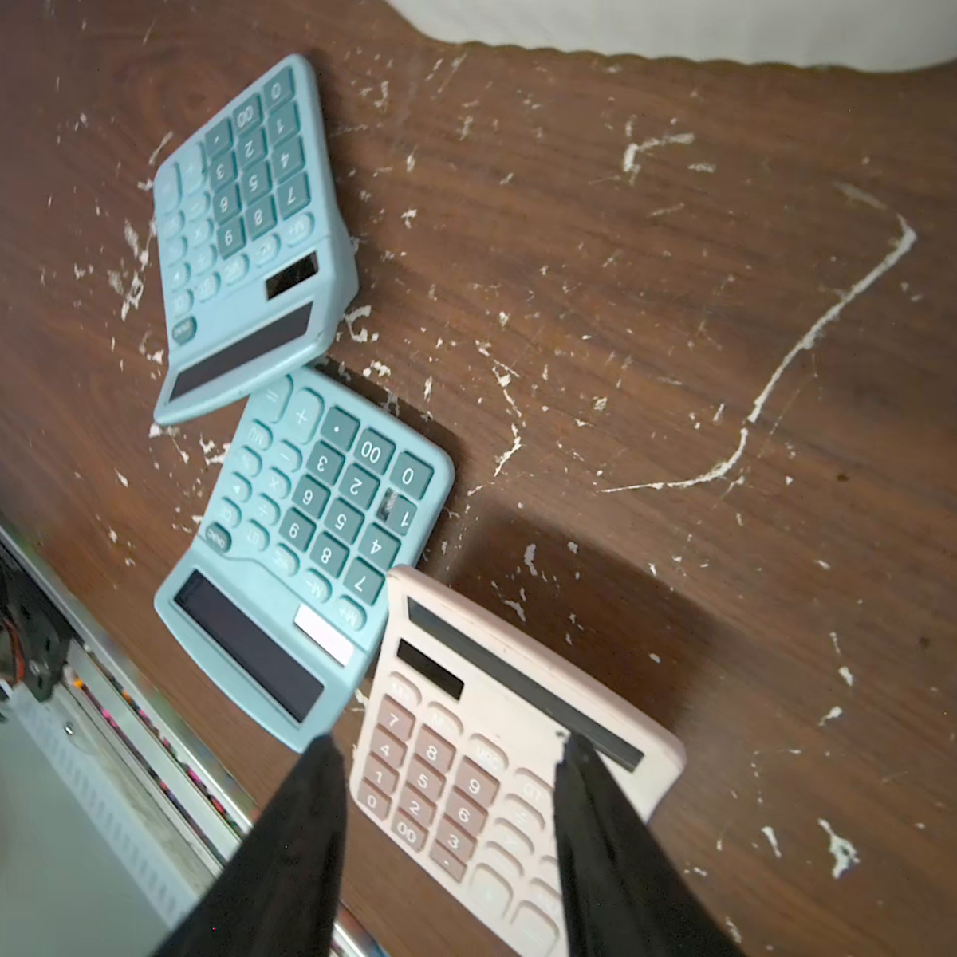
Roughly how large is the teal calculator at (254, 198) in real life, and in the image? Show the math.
True span: about 14.5 cm
Edges: (254, 84), (256, 389)
Span in pixels = sqrt((256 - 254)^2 + (389 - 84)^2) = 305 px
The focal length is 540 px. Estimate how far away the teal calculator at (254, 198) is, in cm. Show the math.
Distance from the camera = focal length * true span / span in pixels = 540 * 14.5 / 305 = 25.7 cm
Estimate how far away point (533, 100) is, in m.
0.209
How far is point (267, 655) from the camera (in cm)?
25.7
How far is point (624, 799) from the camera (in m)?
0.080
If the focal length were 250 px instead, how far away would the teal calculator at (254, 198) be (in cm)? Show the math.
Distance from the camera = focal length * true span / span in pixels = 250 * 14.5 / 305 = 11.9 cm
